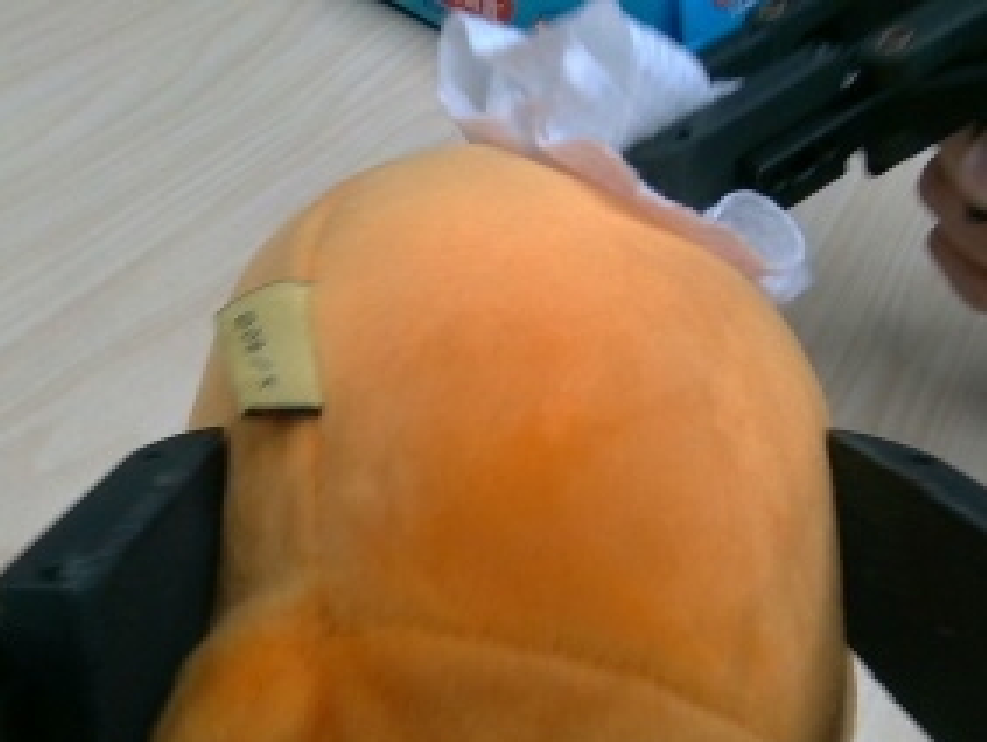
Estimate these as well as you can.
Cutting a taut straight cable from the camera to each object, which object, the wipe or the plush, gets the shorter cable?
the plush
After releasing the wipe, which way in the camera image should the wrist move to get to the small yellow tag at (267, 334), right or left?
left
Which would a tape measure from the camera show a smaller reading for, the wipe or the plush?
the plush
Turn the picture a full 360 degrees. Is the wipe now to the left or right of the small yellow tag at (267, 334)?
right
